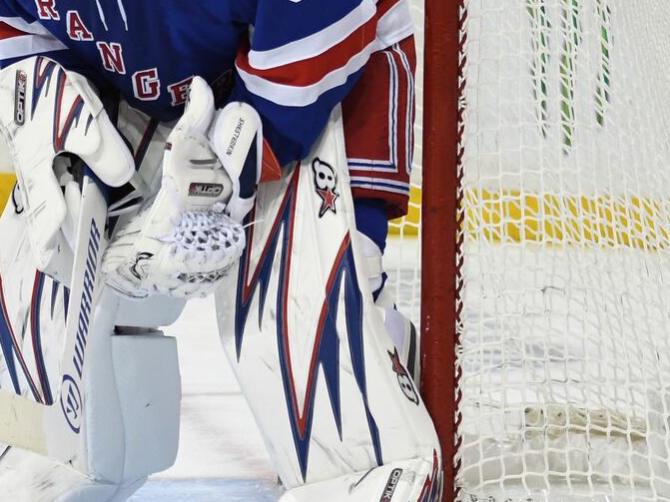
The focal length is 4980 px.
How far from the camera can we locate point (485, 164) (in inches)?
259

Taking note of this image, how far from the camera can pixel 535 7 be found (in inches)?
272

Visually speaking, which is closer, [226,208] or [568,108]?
[226,208]

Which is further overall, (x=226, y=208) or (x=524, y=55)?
(x=524, y=55)

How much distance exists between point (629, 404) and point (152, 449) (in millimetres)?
650

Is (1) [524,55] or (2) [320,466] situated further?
(1) [524,55]

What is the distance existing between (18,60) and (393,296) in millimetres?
2285

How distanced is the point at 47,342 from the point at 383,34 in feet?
1.86

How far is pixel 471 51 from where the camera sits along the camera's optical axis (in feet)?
22.3

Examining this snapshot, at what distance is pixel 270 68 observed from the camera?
5747 millimetres

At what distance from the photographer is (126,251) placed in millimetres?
5876

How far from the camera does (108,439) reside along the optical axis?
6199 millimetres

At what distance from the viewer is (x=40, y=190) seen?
5908 mm

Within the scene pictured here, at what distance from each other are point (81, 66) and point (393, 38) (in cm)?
40

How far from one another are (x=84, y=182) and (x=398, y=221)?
83cm

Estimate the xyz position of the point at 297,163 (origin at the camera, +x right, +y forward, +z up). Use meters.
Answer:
(-0.05, 5.94, 0.10)

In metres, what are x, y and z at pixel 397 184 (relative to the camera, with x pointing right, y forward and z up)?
(0.08, 6.15, 0.08)

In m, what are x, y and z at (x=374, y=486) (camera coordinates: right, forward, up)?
(0.05, 5.80, -0.27)

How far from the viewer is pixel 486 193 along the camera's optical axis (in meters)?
6.65

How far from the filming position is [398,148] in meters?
6.16

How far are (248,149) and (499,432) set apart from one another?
3.77ft
